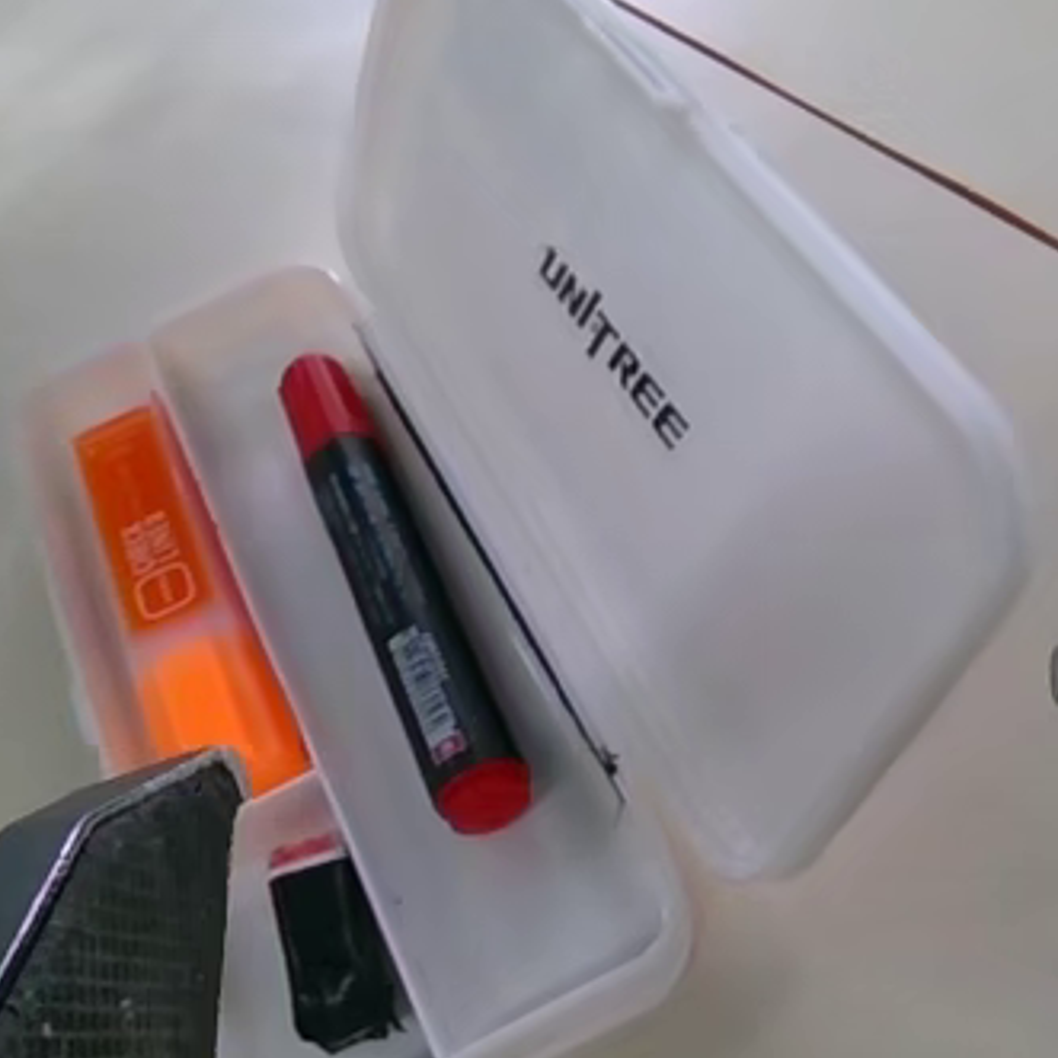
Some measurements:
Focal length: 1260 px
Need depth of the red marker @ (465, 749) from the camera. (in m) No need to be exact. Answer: 0.22 m, roughly.
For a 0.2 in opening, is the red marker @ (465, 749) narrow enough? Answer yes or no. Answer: No
